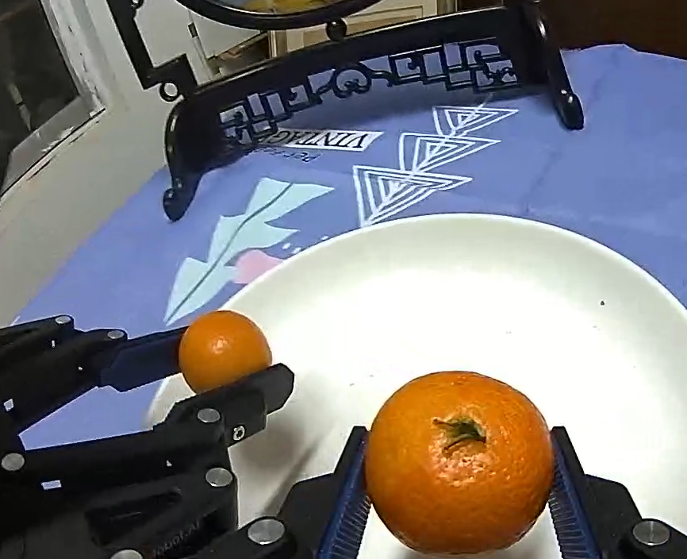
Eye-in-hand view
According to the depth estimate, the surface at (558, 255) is 0.216m from the camera.
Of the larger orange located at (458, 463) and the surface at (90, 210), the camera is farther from the surface at (90, 210).
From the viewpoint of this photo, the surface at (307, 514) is 0.082m away.
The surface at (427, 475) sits 0.087m from the camera.
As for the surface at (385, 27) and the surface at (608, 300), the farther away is the surface at (385, 27).
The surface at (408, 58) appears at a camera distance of 0.412m.
